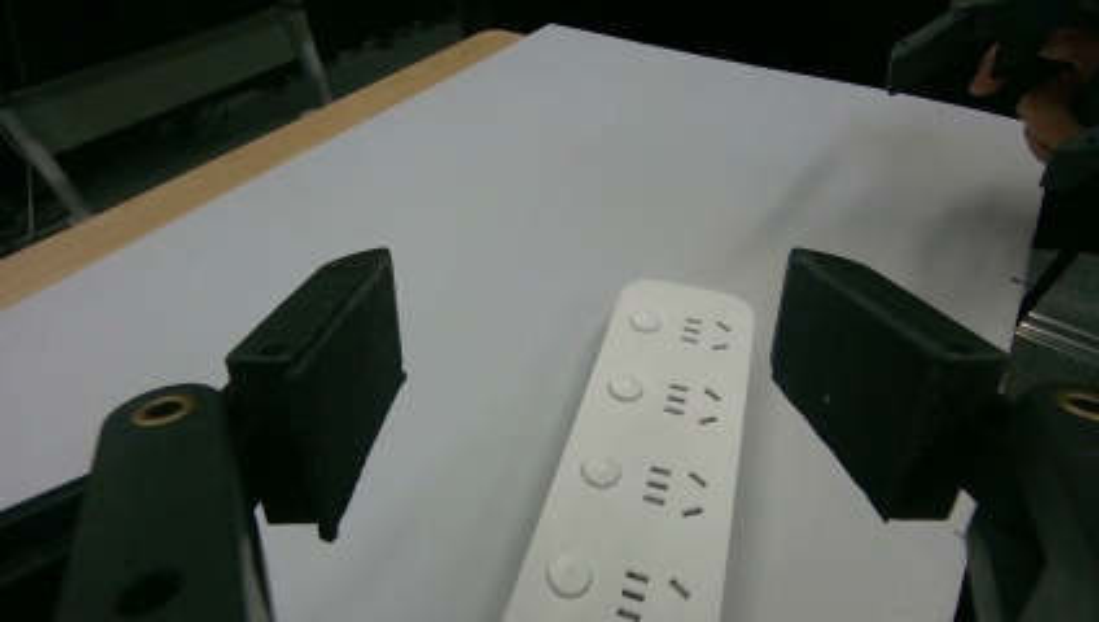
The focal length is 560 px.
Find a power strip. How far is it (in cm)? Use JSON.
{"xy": [623, 563], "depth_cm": 19.6}
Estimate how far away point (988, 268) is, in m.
0.337
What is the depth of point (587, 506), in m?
0.212
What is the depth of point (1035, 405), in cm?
6.7
